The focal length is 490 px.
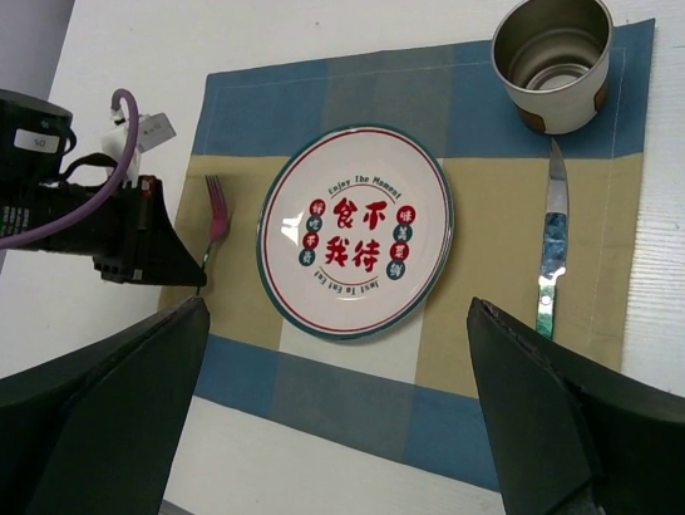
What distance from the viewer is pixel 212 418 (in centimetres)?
50.4

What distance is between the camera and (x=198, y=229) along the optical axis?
1.844 ft

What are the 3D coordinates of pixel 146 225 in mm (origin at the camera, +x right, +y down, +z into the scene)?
(-176, -29, 446)

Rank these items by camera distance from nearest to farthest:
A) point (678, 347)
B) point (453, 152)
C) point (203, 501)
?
point (678, 347)
point (453, 152)
point (203, 501)

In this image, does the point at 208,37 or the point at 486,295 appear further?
the point at 208,37

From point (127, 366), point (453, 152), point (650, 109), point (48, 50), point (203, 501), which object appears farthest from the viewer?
point (48, 50)

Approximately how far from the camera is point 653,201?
34.7 centimetres

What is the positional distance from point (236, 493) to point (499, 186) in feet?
1.23

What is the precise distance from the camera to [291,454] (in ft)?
1.48

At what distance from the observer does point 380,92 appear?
0.48 m

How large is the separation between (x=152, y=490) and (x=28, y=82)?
0.92 meters

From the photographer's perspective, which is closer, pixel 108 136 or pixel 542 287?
pixel 542 287

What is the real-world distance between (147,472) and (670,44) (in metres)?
0.44

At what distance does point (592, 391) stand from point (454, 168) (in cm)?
36.7

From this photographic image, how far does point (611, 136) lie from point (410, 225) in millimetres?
173

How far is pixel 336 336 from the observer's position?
42.8 cm

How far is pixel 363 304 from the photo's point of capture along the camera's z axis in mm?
437

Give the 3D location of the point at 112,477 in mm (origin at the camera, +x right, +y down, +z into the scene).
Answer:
(-44, 42, 94)

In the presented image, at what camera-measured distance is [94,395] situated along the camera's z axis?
0.09 m

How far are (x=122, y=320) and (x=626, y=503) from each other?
620mm

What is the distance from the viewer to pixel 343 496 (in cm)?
41.9

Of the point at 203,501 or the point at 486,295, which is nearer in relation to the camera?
the point at 486,295

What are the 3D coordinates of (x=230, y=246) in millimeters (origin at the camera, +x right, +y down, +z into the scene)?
(-120, -12, 533)
